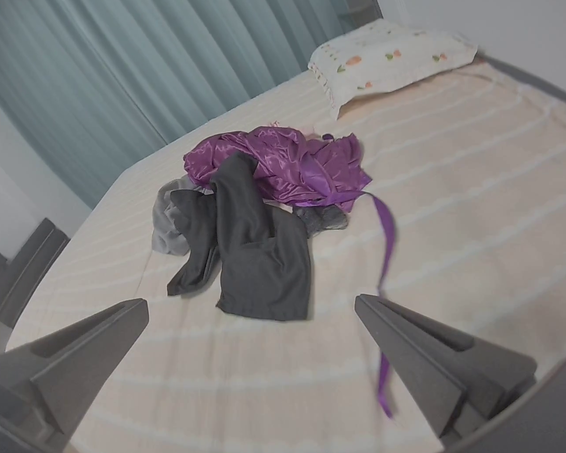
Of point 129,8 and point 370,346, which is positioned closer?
point 370,346

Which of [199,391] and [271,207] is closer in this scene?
[199,391]

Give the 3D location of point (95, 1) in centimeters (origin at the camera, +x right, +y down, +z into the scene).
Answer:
(-120.3, -146.2, 71.7)

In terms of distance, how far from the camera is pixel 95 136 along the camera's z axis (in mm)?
1513

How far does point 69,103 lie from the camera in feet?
4.065

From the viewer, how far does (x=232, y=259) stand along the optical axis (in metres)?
0.358

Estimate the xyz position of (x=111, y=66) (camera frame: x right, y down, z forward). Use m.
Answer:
(-1.222, -1.130, 1.089)

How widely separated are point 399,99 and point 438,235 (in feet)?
1.291

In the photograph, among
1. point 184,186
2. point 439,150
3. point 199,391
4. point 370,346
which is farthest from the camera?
point 184,186

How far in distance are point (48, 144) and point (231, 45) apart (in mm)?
2223

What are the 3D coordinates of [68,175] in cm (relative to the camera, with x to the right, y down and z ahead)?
(-239.5, -48.5, 182.6)

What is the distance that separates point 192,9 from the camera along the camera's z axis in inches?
35.79

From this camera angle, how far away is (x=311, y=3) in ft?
3.188

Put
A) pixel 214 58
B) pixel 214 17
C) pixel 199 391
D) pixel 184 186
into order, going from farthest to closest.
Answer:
pixel 214 58 → pixel 214 17 → pixel 184 186 → pixel 199 391

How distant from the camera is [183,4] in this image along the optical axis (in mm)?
875

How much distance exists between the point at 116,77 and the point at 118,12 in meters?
0.488

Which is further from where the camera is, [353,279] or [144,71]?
[144,71]

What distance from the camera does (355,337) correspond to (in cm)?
24.3

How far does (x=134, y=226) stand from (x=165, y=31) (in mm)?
1292

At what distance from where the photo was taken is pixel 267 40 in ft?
3.625

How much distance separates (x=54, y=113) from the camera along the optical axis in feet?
4.181

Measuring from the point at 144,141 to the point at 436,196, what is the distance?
6.541 feet

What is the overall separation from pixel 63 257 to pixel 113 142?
48.13 inches
